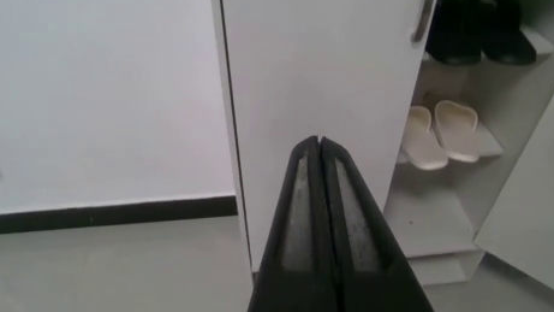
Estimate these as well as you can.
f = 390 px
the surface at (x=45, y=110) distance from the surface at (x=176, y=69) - 11.1 inches.
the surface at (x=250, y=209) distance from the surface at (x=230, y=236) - 15.8 inches.
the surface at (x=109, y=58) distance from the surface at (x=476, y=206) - 31.1 inches.
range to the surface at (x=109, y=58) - 29.4 inches.
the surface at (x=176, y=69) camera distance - 30.5 inches.
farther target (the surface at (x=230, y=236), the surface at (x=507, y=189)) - The surface at (x=230, y=236).
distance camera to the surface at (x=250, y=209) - 25.0 inches.
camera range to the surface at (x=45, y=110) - 31.7 inches.
